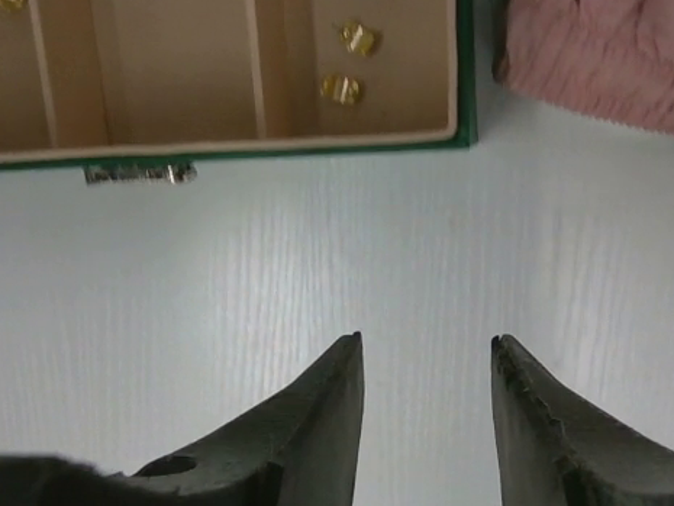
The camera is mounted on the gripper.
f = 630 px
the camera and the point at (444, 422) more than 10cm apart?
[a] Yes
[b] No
[a] Yes
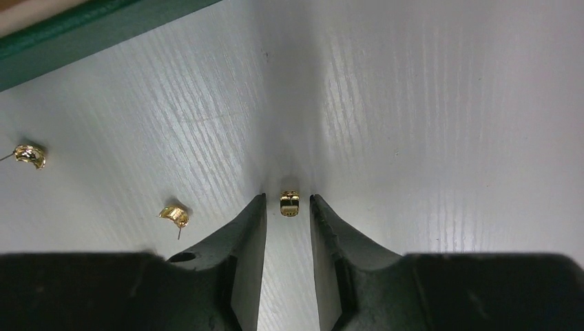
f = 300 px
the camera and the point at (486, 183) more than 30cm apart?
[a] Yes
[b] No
[b] No
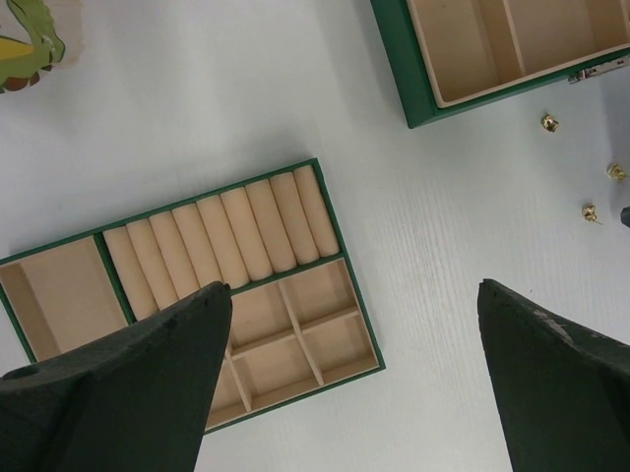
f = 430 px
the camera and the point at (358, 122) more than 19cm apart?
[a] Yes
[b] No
[a] Yes
